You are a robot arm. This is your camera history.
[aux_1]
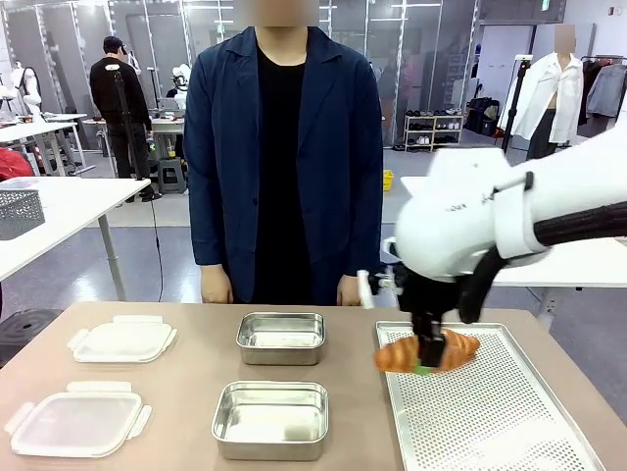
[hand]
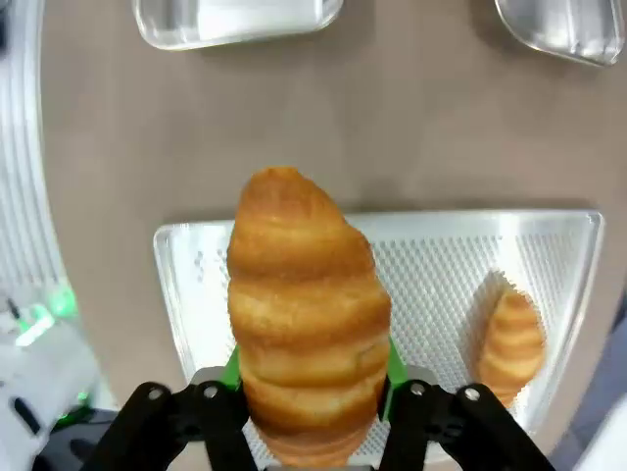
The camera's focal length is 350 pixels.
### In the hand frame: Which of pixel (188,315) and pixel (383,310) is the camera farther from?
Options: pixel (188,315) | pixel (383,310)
pixel (188,315)

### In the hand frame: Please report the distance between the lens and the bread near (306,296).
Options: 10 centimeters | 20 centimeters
10 centimeters

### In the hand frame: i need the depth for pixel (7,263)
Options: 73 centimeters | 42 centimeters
42 centimeters

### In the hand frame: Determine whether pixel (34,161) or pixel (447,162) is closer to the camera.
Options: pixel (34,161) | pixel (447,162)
pixel (447,162)

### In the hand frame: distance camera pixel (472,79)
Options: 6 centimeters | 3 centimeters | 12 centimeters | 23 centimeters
23 centimeters

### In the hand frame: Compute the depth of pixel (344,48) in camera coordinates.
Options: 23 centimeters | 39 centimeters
23 centimeters

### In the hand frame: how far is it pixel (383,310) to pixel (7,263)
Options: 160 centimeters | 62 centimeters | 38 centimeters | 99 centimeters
62 centimeters

